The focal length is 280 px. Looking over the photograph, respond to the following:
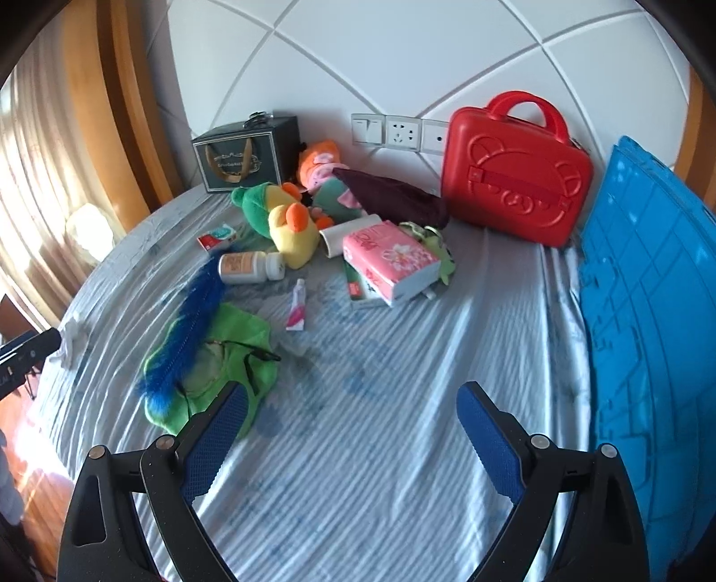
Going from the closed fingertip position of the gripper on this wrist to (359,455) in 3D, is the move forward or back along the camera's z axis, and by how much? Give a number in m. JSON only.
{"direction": "forward", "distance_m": 0.141}

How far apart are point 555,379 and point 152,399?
0.542 meters

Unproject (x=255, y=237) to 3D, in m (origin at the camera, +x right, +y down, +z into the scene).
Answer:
(-0.193, -0.136, 0.515)

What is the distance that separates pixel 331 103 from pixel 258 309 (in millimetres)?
506

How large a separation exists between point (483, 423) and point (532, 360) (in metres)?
0.314

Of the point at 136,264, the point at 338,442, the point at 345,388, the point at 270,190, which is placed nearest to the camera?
the point at 338,442

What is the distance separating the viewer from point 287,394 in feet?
1.045

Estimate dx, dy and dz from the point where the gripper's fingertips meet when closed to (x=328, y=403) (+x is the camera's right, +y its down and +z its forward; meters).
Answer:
(-0.029, 0.078, 0.182)

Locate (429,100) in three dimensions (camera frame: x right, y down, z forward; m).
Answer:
(0.169, -0.450, 0.464)

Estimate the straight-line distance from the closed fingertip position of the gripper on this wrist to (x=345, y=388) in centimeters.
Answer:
20.3

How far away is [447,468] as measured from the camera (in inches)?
9.93

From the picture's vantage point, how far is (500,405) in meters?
0.292

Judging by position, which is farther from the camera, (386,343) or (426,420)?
(386,343)

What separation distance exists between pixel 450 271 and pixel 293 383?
0.278m

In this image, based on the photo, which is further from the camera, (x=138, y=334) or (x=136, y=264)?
(x=136, y=264)

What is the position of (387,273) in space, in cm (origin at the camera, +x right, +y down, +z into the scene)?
(4.4, -4.1, 34.1)

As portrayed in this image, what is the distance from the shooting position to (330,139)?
0.598 metres

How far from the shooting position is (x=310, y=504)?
0.769 feet

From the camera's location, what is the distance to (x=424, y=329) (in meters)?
0.370

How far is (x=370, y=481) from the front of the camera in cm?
25.0

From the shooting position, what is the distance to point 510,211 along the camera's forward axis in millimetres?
442

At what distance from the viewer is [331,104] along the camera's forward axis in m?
0.525

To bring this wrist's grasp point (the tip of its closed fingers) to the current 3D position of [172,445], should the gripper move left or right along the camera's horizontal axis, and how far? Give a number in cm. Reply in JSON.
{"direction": "left", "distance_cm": 5.9}

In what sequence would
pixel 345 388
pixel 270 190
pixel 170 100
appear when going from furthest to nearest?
pixel 170 100
pixel 270 190
pixel 345 388

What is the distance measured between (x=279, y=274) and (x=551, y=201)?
504 millimetres

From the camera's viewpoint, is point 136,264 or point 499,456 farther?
point 136,264

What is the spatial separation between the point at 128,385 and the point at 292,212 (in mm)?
380
